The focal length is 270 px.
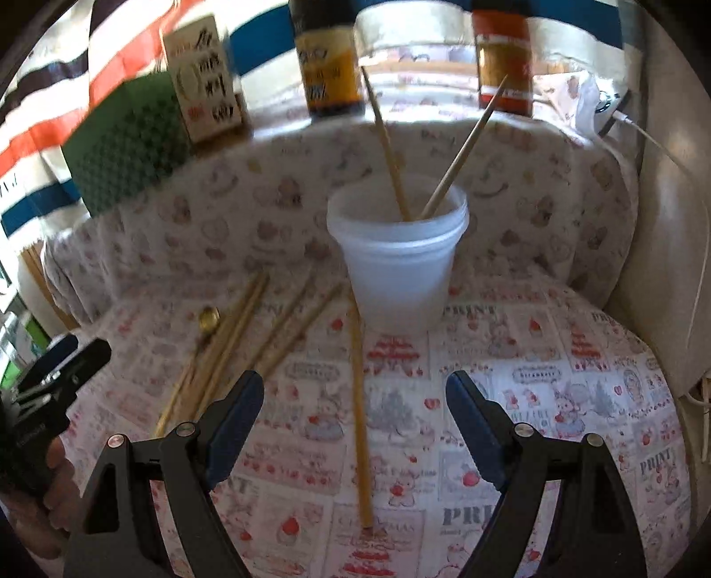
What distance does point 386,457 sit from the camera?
0.148 meters

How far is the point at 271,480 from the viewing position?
14.2 centimetres

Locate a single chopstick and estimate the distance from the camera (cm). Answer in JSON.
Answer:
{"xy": [359, 423], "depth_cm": 16.7}

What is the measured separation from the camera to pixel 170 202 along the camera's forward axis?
0.803 ft

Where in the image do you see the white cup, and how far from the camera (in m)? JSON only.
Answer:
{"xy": [398, 262], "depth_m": 0.159}

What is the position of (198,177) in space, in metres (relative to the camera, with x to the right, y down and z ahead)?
(-0.163, -0.127, 0.228)

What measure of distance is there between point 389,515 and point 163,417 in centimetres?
19.5

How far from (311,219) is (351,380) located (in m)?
0.162

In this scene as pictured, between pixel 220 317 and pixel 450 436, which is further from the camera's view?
pixel 220 317

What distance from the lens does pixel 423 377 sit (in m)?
0.187

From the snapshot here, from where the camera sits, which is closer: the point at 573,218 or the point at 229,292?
the point at 573,218

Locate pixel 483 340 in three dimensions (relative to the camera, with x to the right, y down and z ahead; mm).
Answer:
(102, 33, 200)

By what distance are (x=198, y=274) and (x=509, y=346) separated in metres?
0.371

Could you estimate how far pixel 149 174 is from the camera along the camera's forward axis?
0.203 metres

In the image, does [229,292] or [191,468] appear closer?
[191,468]

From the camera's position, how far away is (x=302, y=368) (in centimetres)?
20.5

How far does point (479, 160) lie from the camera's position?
0.663 ft

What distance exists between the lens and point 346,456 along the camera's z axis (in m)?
0.151

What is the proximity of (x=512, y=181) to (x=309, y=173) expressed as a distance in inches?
7.52
